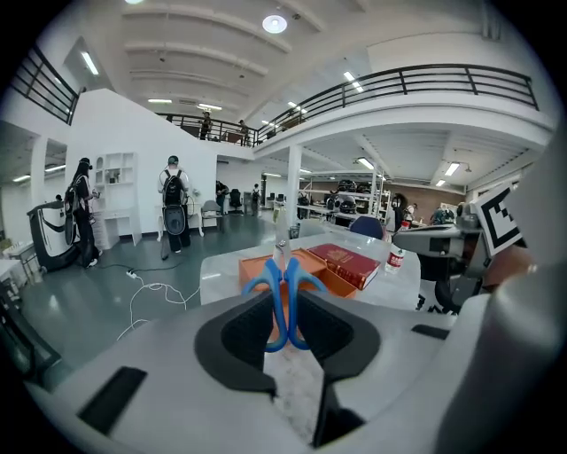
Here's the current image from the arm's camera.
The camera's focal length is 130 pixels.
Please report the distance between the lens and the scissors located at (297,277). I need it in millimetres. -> approx. 114 mm
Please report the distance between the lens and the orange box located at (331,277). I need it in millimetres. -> approx. 386 mm
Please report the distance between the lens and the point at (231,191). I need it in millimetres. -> approx. 5058 mm
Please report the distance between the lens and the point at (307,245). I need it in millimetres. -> approx. 760 mm
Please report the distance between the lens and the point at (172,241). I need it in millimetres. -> approx. 1894 mm
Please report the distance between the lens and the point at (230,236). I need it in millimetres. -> approx. 2939 mm
